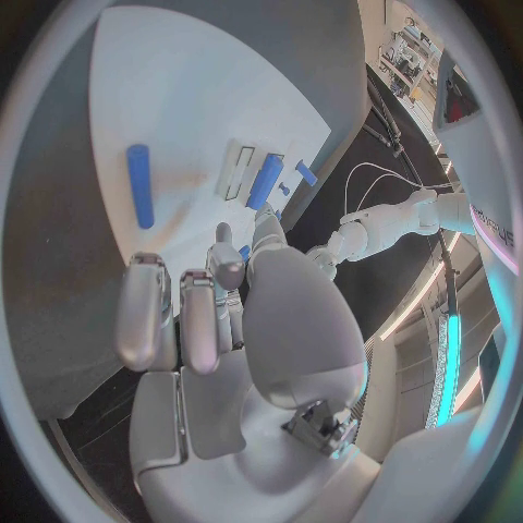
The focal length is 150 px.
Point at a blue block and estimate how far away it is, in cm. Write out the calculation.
Position in the image: (266, 179)
Endpoints: (252, 207), (277, 156)
Span in pixels = √((277 − 252)² + (207 − 156)²) = 57 px
True span ≈ 6.2 cm
Depth = focal length × true span / span in pixels = 150 × 6.2 / 57 = 16.3 cm
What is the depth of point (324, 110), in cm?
18.8
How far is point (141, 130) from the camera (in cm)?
5.9
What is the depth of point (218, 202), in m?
0.173
